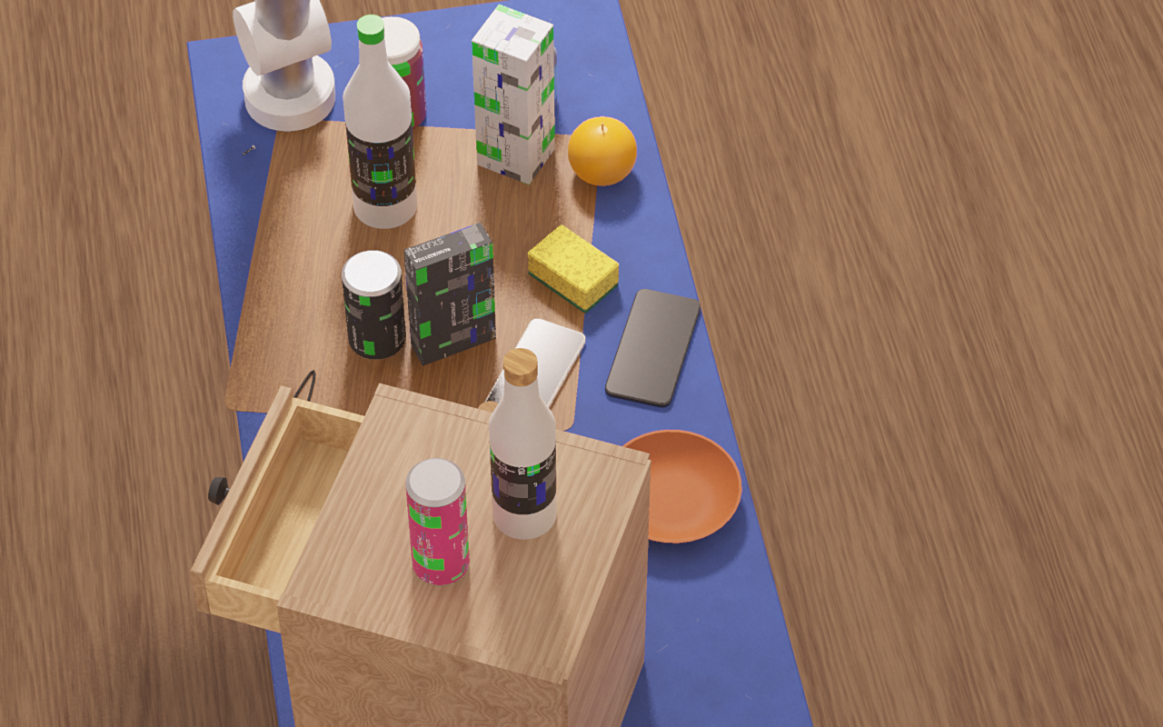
From where this photo was taken, how far away is the sponge at x=573, y=269?
1: 3.24 meters
2: 5.60 meters
1

which one is more distant the can at x=373, y=304 or the surface at x=1074, y=343
1: the surface at x=1074, y=343
2: the can at x=373, y=304
1

Between the bowl at x=688, y=484 and the bottle at x=522, y=452, what's closest to the camera?
1: the bottle
2: the bowl
1

Estimate how far from the lens the surface at x=634, y=678 is.
1: 2.93 meters
2: 1.91 meters
3: 6.91 meters
4: 4.50 meters
1

What depth would a depth sensor at the camera report for the surface at x=472, y=339?
1: 3.21 meters
2: 6.14 meters
1

Camera-to-surface at x=869, y=565 range?
1: 7.41 meters
2: 1.13 meters
3: 3.96 meters
4: 2.11 meters
3

what is distance between the can at x=373, y=304 and the surface at x=869, y=565
1: 1.10 meters
2: 0.66 meters
1

Along the viewing direction, how far away is the surface at x=1094, y=250?
1: 9.21 meters
2: 0.94 meters
3: 4.31 meters
4: 2.02 meters
3

